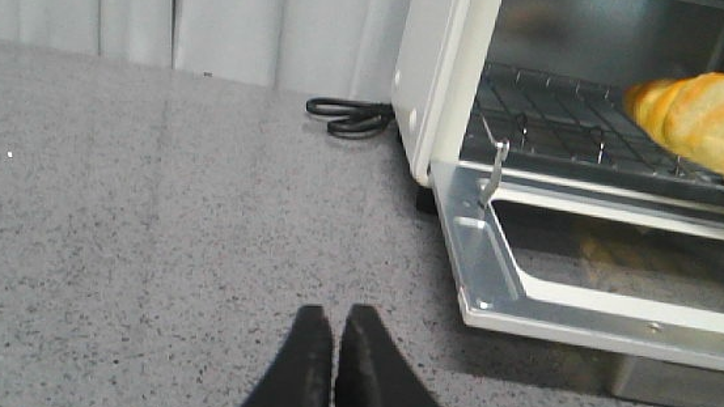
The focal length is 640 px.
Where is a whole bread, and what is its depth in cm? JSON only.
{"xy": [701, 117], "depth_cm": 38.0}
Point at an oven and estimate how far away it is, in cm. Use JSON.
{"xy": [602, 215], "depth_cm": 38.4}
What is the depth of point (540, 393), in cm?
27.9
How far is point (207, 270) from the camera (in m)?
0.322
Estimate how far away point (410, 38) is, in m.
0.525
